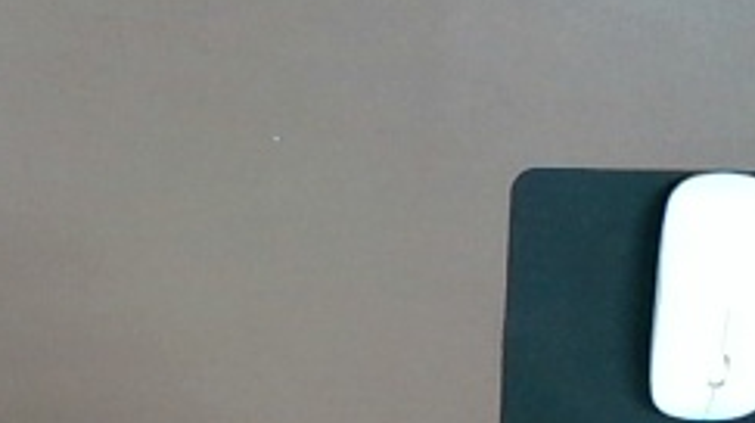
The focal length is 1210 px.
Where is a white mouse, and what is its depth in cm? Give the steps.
Pixel: (728, 222)
Endpoints: (714, 417), (733, 176)
Span in pixels = √((733 − 714)² + (417 − 176)²) = 242 px
True span ≈ 10.9 cm
Distance from the camera = focal length × true span ÷ span in pixels = 1210 × 10.9 ÷ 242 = 54.5 cm
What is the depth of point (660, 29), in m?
0.530
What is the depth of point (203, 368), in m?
0.559
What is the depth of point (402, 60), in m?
0.535
